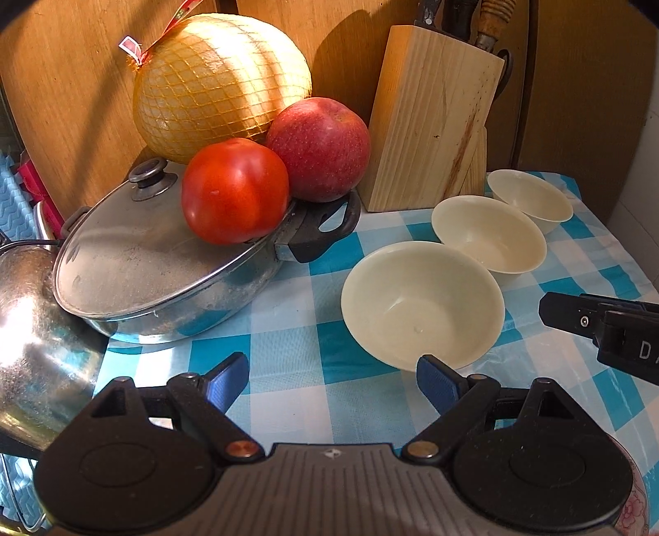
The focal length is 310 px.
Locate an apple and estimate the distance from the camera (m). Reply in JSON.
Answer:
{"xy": [319, 149], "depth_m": 0.192}

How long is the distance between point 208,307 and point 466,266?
0.645 ft

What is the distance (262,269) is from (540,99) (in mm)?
450

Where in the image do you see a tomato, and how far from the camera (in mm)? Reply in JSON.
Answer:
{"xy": [234, 190], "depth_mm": 154}

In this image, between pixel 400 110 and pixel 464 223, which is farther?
pixel 464 223

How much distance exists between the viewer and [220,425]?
0.223 ft

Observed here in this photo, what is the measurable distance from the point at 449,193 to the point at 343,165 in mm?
193

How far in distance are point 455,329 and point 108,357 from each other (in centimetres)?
31.8

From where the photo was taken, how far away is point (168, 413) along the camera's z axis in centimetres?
8.5

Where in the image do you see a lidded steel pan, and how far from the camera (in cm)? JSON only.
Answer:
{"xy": [164, 268], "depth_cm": 18.2}

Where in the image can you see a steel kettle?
(37, 351)

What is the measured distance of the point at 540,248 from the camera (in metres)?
0.237

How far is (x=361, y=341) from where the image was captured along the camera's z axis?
0.188 meters

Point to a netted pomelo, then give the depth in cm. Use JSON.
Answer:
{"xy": [220, 83], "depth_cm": 16.7}

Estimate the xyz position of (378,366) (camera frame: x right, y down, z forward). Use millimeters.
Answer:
(34, 60, 220)

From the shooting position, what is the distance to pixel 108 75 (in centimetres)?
23.7

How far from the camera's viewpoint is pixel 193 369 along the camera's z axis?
0.228 meters

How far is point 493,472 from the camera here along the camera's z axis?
0.047 m

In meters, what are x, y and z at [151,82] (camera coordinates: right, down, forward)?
(-0.133, -0.150, 0.159)

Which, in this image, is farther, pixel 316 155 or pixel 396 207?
pixel 396 207

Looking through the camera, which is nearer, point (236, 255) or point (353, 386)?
point (236, 255)

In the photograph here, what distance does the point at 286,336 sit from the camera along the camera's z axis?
246mm
